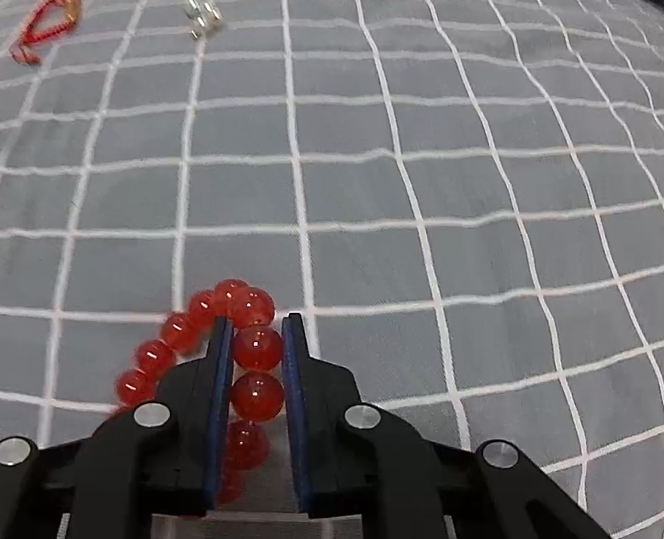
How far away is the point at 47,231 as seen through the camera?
16.6 cm

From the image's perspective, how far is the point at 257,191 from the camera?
0.19 metres

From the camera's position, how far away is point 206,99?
20.8 cm

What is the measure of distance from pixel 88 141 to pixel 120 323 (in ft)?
0.32

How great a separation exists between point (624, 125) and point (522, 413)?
0.19 meters

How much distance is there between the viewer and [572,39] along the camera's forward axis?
0.848 ft

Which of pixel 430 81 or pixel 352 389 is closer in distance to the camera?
pixel 352 389

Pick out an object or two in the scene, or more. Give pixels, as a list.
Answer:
- red bead bracelet (177, 336)

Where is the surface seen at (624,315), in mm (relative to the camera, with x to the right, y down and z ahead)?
(132, 24, 171)

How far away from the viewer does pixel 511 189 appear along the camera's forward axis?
0.20 meters

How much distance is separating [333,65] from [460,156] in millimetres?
86

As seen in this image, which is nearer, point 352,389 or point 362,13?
point 352,389

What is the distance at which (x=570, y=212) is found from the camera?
0.20 meters

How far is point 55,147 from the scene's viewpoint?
7.31 inches

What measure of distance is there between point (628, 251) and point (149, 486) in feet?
0.71

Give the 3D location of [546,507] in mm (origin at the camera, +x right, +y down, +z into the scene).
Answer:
(36, 39, 59)

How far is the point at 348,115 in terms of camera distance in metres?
0.21

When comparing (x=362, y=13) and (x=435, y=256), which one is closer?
(x=435, y=256)
